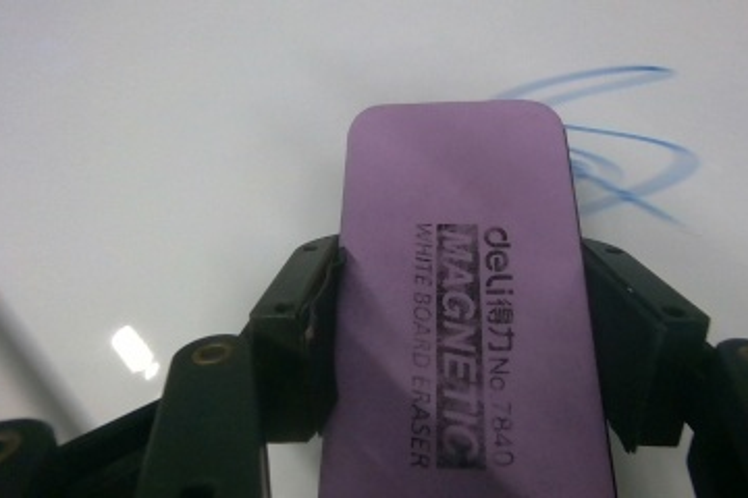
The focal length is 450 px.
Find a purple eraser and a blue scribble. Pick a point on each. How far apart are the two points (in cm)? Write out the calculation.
Purple eraser: at (468, 420), depth: about 7.4 cm
Blue scribble: at (597, 171), depth: about 13.1 cm
Gap across the image: about 6.8 cm
Depth gap = 13.1 - 7.4 = 5.7 cm
Straight-line distance = sqrt(gap across the image^2 + depth gap^2) = sqrt(6.8^2 + 5.7^2) = 8.9 cm
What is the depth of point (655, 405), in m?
0.069
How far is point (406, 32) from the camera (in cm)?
15.6
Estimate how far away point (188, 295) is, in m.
0.125
